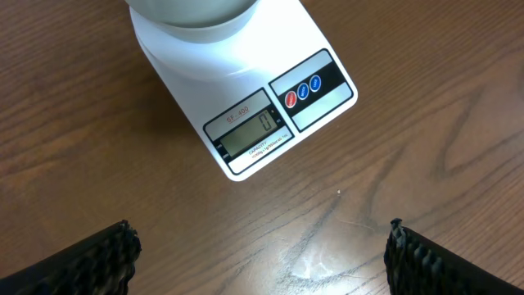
- Can I get the width of the display? Use a full sentence.
- The real width of the display is roughly 2.0 centimeters.
- I'd like the real length of the display, please. Use a full sentence.
- At its longest, the display measures roughly 5.2 centimeters.
- What's the distance to the display from the camera position? Use a full sentence.
- The z-distance from the camera to the display is 24.8 centimeters.
- Along the viewing direction, how far away is the scale? Use a full sentence.
- Judging by eye, the scale is 24.8 centimeters from the camera.
- Looking at this photo, what's the depth of the blue MODE button @ (315, 82)? Use a full sentence.
- Along the camera's viewing axis, the blue MODE button @ (315, 82) is 25.5 centimeters out.
